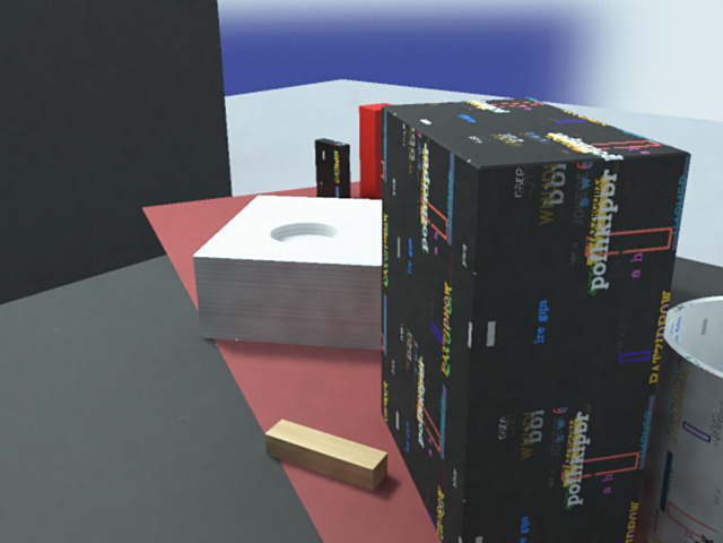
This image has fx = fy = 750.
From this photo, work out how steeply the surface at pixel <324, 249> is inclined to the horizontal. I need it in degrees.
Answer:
~0 deg.
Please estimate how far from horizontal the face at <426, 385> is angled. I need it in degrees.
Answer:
~90 deg.
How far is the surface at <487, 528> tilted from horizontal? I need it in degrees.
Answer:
~90 deg.
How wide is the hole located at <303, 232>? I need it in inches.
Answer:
~1.9 inches.
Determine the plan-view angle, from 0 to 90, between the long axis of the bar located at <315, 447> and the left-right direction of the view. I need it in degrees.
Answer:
~29 deg.
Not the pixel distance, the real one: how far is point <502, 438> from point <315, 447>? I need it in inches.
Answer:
~4.6 inches.
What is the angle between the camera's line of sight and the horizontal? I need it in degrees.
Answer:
~22 deg.
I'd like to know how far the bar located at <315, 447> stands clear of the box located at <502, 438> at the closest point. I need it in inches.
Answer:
~0.4 inches.
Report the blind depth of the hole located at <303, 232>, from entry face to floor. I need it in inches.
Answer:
~0.4 inches.
